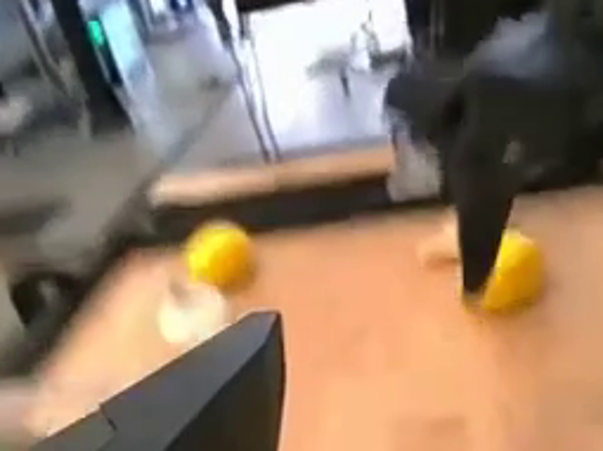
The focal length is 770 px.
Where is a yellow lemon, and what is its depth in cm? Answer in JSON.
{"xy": [216, 251], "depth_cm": 66.4}
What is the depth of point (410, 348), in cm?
54.8
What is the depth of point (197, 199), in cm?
83.2
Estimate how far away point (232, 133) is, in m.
3.899
